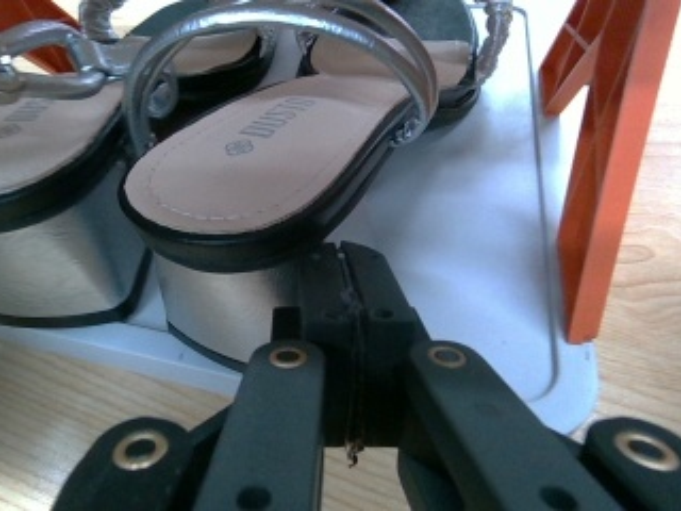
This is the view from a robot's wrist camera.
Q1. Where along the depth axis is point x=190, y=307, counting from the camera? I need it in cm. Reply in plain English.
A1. The distance from the camera to point x=190, y=307 is 11.2 cm.

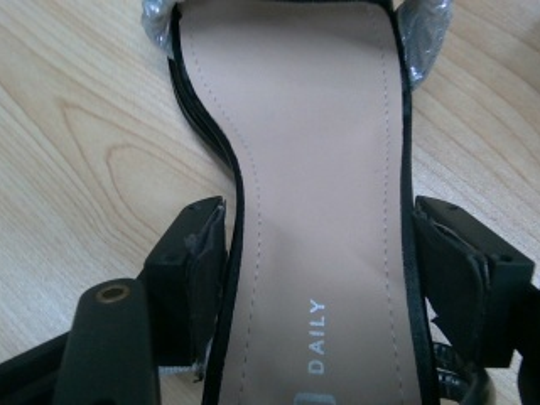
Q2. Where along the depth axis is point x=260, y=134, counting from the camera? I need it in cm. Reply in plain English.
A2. The distance from the camera to point x=260, y=134 is 10.0 cm.

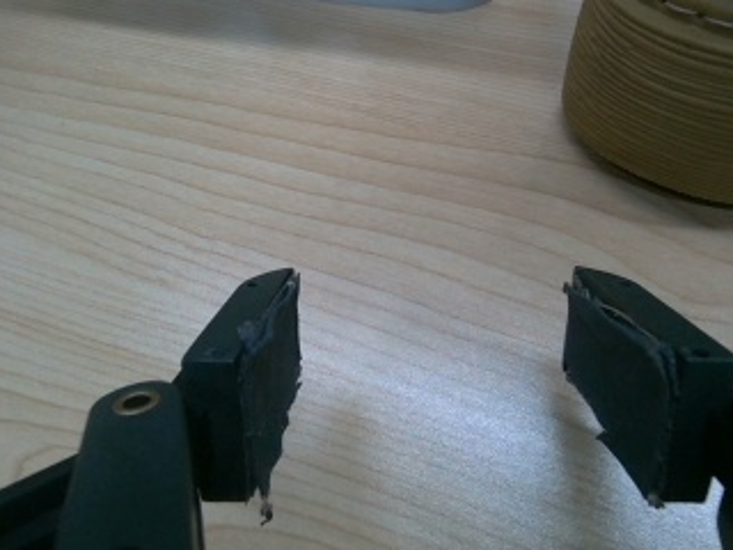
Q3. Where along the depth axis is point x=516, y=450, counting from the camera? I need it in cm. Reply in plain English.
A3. The distance from the camera to point x=516, y=450 is 10.9 cm.

